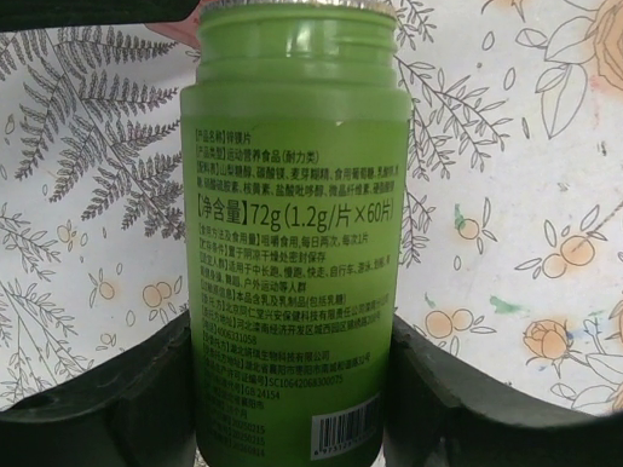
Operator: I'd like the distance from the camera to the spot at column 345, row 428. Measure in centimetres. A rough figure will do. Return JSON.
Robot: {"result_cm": 10}
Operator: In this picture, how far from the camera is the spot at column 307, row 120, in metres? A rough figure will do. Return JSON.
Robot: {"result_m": 0.08}
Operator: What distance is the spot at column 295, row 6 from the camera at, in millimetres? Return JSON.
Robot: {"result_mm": 81}
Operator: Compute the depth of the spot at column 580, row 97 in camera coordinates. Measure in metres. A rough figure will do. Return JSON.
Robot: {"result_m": 0.17}
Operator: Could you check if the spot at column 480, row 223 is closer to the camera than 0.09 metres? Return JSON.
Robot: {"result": false}
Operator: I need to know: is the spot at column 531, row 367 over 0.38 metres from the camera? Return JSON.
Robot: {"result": false}
